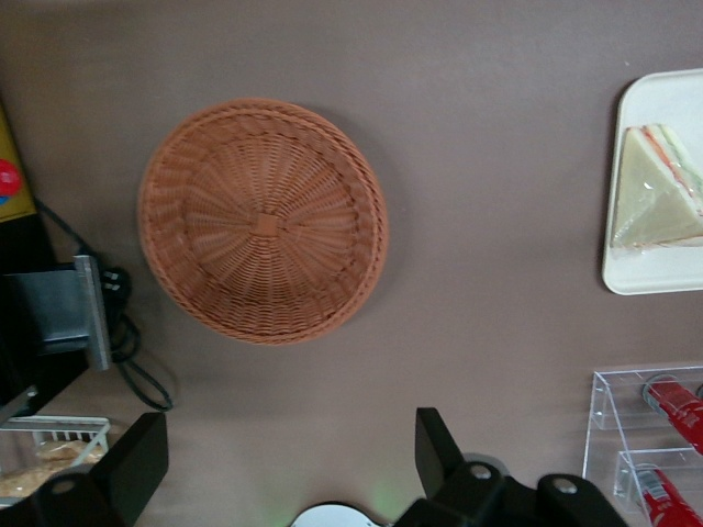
What is the Euclidean distance between the spot at pixel (439, 447) and the sandwich at (659, 191)? In centimetres, please. No need to be exact. Number only. Answer: 55
The beige tray at (647, 281) is how far from the spot at pixel (35, 172)? In centimetres, please. No need to be exact. Number only. Answer: 80
quick q: the beige tray at (647, 281) under 30 cm from the cam? Yes or no? Answer: No.
Depth of the spot at pixel (35, 172) from the viewer? In centimetres, please. No need to be exact. Number only. Answer: 54
What's the depth to the reddish-brown wicker basket at (264, 221)? In centimetres, please. No need to be exact. Number only. Answer: 53
Determine whether the sandwich at (659, 191) is located at a distance greater than 79 cm from the camera. Yes or no? Answer: No.
Please compare the spot at pixel (312, 324) and the spot at pixel (439, 447) and say which is nearer to the camera. Answer: spot at pixel (439, 447)
